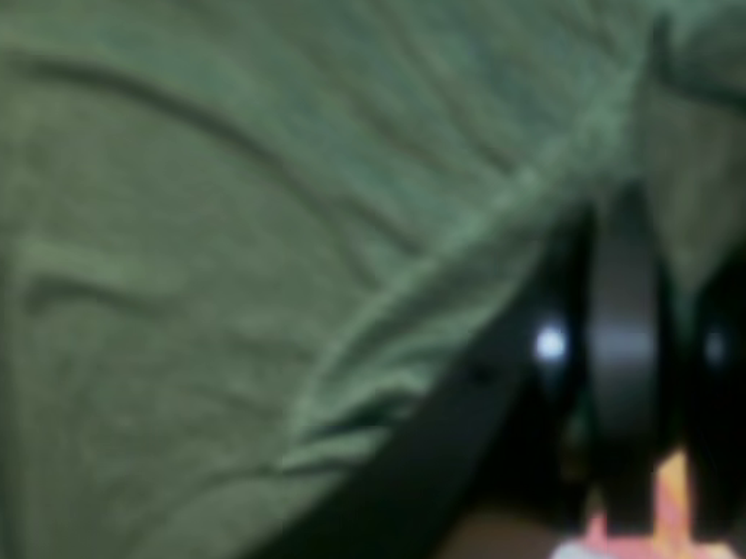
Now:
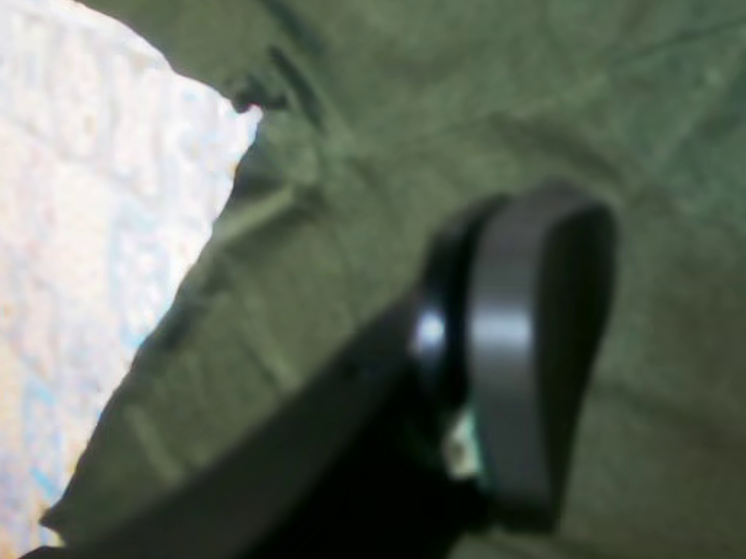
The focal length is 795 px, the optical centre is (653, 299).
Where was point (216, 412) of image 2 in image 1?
out of view
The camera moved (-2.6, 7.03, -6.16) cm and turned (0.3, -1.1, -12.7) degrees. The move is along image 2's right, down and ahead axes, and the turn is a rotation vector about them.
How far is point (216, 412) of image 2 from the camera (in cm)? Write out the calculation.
Same point in image 1: out of view, so can't triangulate
Depth by eye ≈ 34.8 cm
